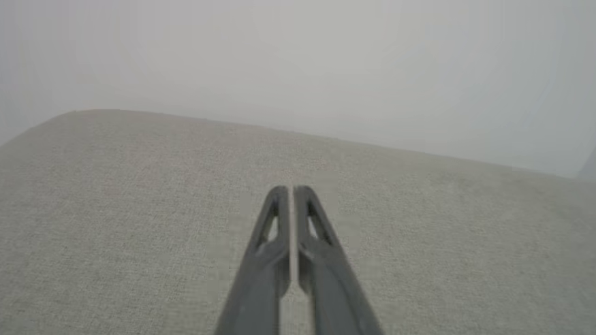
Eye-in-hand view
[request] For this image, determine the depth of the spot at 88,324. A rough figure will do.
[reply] 0.21 metres
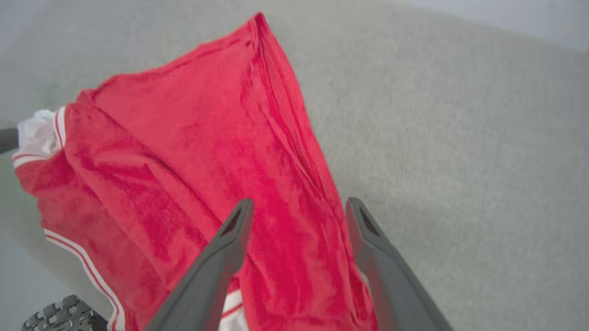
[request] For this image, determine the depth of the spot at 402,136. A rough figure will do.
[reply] 0.21 metres
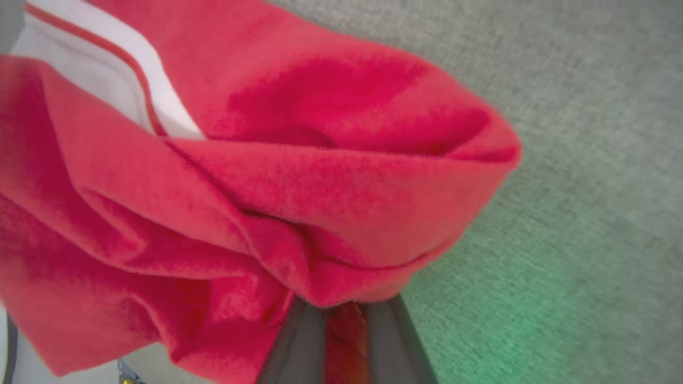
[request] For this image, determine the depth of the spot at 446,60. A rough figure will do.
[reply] 0.08 metres
